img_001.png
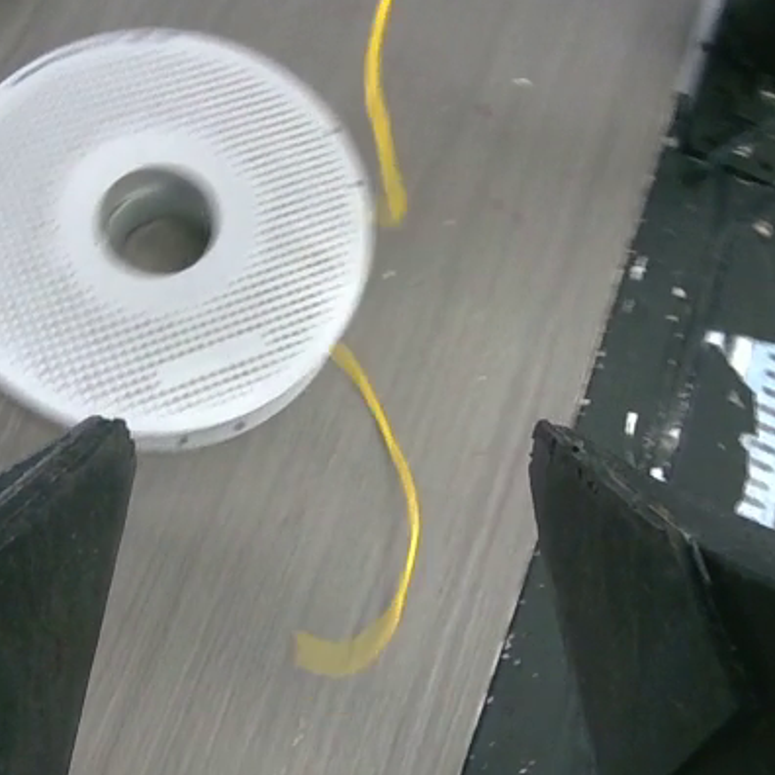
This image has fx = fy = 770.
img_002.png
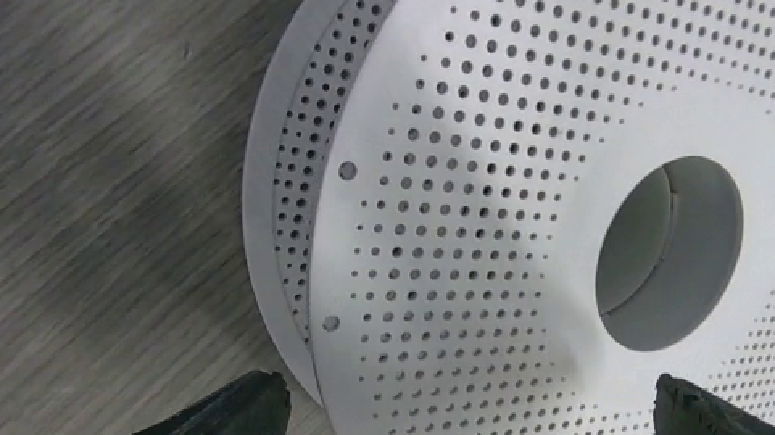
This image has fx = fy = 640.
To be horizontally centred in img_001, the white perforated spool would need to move right.
